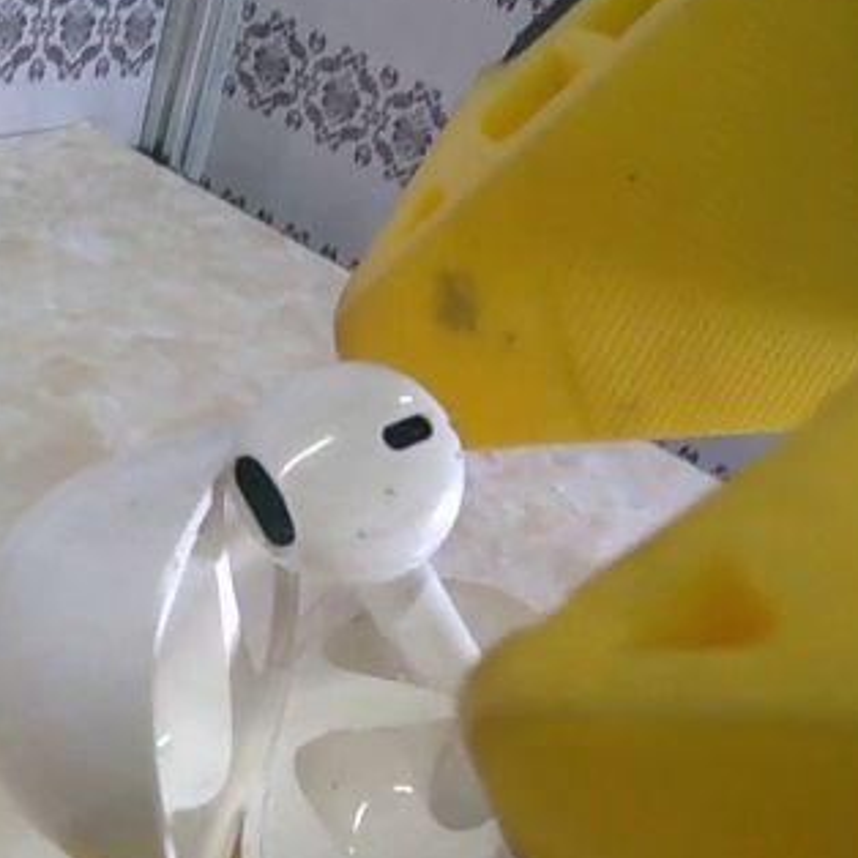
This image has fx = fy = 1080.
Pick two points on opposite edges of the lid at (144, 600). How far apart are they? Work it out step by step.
Real size ≈ 3.0 cm
Edges: (71, 854), (192, 439)
Size in the image = √((192 − 71)² + (854 − 439)²) = 432 px
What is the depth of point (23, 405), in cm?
45.9
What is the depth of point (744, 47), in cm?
8.8
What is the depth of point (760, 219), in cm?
9.6
